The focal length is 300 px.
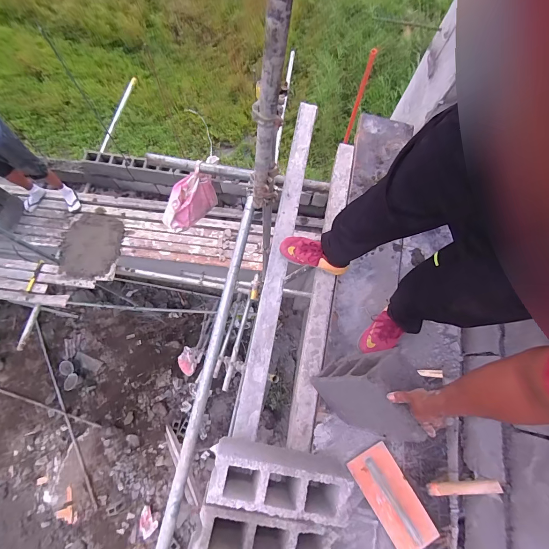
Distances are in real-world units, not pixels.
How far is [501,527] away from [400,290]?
2.676 ft

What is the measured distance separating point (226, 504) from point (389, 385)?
560 mm

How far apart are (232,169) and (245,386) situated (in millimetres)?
941

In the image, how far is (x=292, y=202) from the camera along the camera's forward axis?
1318 millimetres

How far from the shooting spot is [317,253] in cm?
115.5

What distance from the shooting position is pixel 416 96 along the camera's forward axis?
1695mm

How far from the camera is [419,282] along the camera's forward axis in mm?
943

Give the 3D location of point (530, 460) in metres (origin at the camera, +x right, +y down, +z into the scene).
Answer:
(0.786, 0.570, 0.931)

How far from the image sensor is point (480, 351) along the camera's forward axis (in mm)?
1225

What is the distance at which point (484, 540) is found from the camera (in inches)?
40.96

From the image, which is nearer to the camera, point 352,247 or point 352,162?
point 352,247

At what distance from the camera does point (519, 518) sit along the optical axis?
3.048ft

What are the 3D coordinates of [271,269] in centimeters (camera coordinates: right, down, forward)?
(-1.2, -2.0, 122.7)

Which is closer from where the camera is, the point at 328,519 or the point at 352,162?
the point at 328,519

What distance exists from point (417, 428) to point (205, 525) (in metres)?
0.618

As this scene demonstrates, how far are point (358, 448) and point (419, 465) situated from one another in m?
0.226

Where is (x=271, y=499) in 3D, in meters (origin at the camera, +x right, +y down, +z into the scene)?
(-0.008, 0.662, 0.894)

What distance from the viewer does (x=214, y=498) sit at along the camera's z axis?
844mm

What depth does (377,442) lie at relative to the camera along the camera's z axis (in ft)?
3.658

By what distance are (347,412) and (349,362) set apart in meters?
0.166

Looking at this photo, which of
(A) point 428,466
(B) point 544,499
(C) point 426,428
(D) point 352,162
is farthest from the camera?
(D) point 352,162

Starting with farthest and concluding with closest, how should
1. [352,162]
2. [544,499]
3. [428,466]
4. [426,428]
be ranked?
[352,162]
[428,466]
[544,499]
[426,428]
